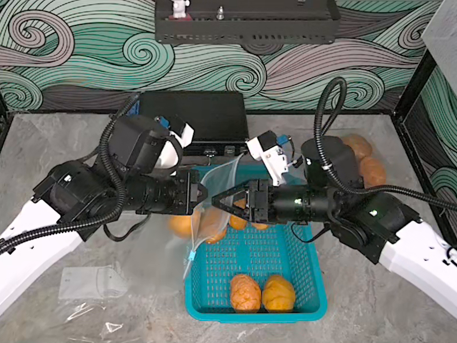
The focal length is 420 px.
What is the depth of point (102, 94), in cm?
123.2
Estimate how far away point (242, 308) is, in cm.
82.5
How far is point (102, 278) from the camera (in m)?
0.910
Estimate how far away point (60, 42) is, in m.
1.111
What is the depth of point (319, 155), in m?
0.547
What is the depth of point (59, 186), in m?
0.472
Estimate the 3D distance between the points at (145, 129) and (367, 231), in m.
0.304
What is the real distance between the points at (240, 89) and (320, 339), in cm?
68.5
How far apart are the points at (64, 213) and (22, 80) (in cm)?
85.4
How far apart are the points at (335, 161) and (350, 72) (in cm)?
71.4
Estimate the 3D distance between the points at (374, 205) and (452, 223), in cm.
66.6
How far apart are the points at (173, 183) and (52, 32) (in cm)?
68.2
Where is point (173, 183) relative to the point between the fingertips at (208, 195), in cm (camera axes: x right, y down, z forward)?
-5.5, -2.7, -8.8
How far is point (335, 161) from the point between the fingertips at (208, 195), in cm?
21.8
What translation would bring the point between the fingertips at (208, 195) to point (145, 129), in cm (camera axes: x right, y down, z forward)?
-8.6, -10.0, -18.3
